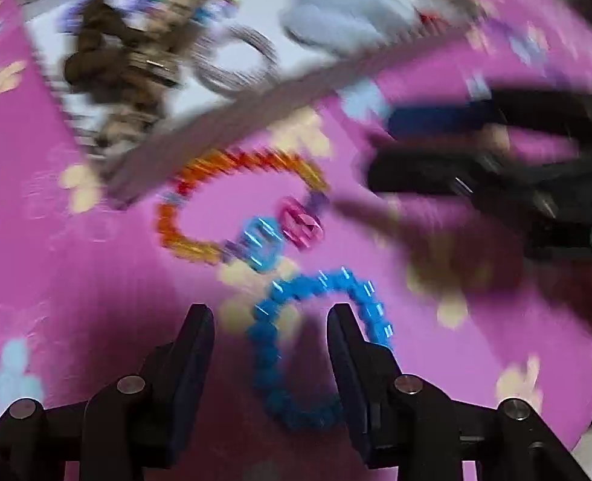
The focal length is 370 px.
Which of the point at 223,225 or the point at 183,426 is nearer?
the point at 183,426

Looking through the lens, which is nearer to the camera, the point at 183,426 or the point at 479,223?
the point at 183,426

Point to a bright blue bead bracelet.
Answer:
(314, 346)

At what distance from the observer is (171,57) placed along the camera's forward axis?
0.617 feet

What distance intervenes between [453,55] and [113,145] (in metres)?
0.27

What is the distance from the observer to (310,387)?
13.9 centimetres

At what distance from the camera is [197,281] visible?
5.88 inches

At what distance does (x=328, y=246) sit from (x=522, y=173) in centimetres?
9.0

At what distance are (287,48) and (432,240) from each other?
154mm

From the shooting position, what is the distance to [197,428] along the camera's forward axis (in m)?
0.12

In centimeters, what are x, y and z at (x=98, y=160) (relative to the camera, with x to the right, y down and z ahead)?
(-7.4, -2.9, 12.2)

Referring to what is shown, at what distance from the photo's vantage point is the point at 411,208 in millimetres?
184

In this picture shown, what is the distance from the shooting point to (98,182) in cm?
16.0

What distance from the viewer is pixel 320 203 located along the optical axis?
17.6cm

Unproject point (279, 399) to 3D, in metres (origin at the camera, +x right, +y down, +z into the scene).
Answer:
(-0.005, 0.061, 0.133)

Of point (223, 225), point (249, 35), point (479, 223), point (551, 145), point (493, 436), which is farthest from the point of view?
point (551, 145)

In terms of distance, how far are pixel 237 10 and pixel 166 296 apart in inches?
8.50

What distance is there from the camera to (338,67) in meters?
0.18
